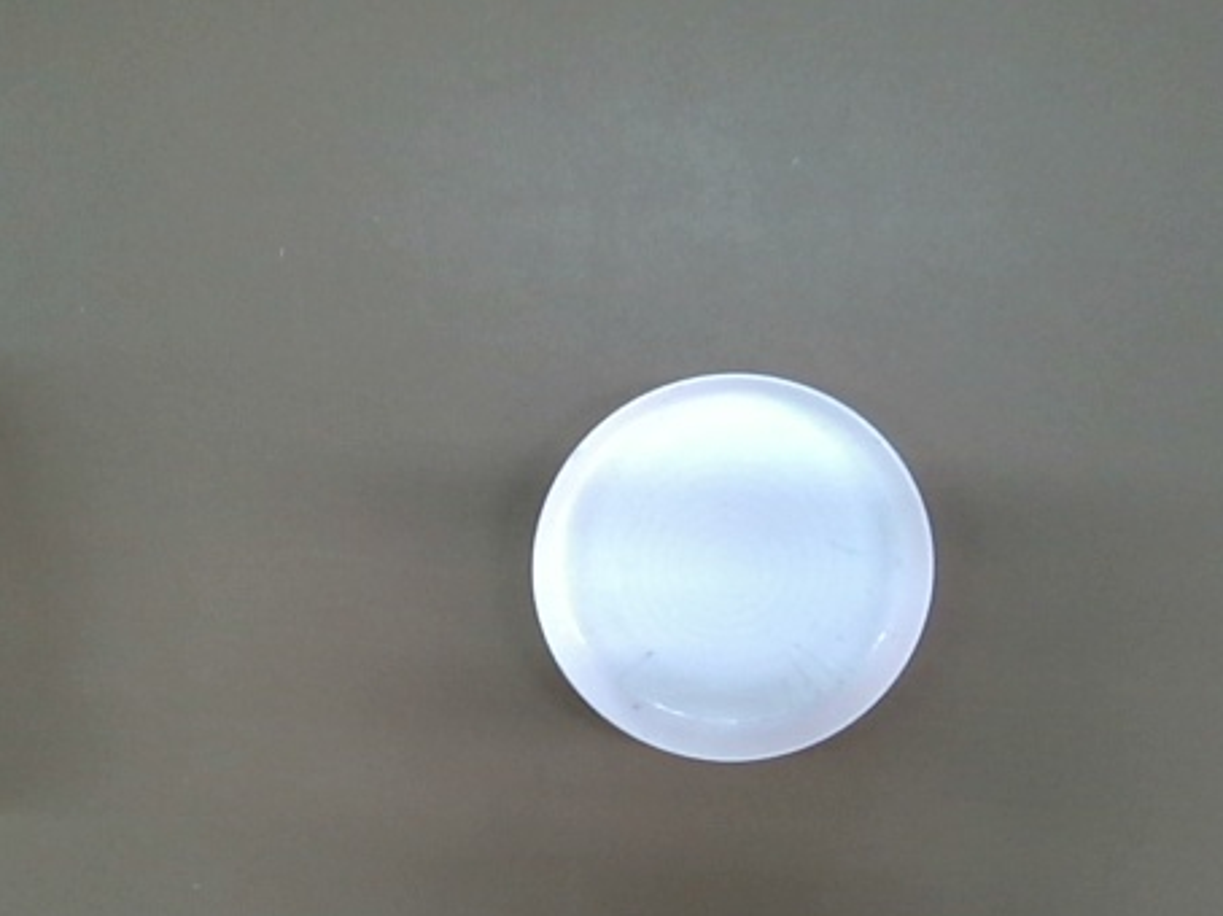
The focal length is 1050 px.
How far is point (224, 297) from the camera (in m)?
0.51
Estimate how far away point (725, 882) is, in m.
0.55
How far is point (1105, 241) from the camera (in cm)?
44.7
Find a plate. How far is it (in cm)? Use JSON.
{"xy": [731, 553], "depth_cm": 49.8}
